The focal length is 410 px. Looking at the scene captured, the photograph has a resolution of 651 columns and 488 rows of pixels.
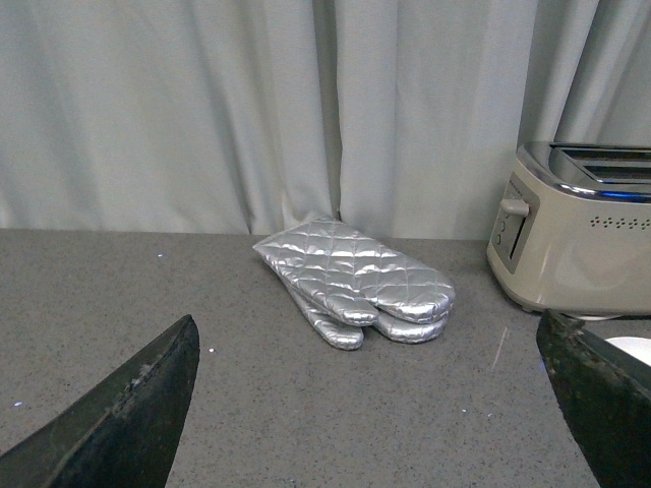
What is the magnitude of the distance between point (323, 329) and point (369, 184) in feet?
0.820

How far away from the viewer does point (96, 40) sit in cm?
52.6

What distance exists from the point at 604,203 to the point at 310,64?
38.3 cm

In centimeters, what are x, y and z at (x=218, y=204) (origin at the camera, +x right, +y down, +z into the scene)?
(-17.3, -7.3, 65.6)

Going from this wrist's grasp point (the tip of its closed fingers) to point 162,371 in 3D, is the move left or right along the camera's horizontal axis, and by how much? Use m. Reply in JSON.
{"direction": "left", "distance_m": 0.042}

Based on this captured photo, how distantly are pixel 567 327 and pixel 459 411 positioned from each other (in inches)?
14.09

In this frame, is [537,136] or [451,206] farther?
[451,206]

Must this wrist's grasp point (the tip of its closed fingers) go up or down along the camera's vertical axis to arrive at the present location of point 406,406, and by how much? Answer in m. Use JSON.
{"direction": "down", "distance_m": 0.140}

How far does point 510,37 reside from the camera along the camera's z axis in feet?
1.677

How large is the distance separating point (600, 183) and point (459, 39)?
25.2 cm

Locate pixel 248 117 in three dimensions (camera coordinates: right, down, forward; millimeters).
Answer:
(-111, -191, 585)

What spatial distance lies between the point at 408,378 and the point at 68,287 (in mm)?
465

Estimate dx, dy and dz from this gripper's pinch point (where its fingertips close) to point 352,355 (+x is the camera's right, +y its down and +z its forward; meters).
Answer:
(0.021, 0.103, 0.366)

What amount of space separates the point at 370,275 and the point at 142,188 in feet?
1.270

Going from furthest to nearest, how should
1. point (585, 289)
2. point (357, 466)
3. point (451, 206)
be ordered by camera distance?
1. point (451, 206)
2. point (585, 289)
3. point (357, 466)

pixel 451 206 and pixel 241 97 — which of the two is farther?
pixel 451 206

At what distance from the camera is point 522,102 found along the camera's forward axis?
553mm

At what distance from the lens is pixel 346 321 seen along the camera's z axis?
18.00 inches

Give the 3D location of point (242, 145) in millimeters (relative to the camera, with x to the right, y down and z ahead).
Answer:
(-123, -156, 606)

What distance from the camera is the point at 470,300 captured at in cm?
55.6

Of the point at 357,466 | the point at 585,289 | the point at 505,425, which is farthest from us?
the point at 585,289

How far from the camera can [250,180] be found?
63.6 centimetres

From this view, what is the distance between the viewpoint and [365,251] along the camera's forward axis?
1.923ft

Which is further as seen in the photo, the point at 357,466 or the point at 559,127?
the point at 559,127

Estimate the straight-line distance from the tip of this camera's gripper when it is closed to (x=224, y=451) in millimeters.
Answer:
323

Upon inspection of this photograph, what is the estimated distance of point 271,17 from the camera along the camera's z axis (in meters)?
0.495

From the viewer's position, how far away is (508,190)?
53.3cm
